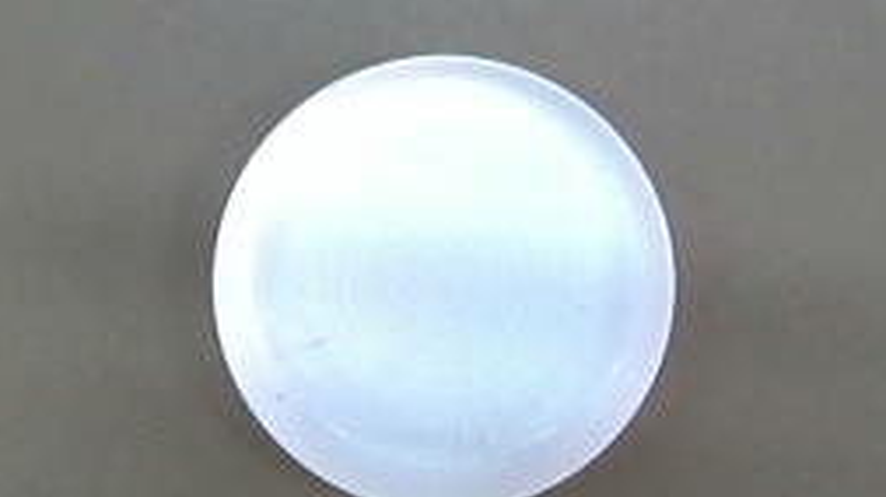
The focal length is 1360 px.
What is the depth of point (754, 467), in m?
0.560
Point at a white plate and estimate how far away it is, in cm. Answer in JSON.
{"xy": [443, 253], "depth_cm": 55.2}
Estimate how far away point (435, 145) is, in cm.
54.8
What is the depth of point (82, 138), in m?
0.561
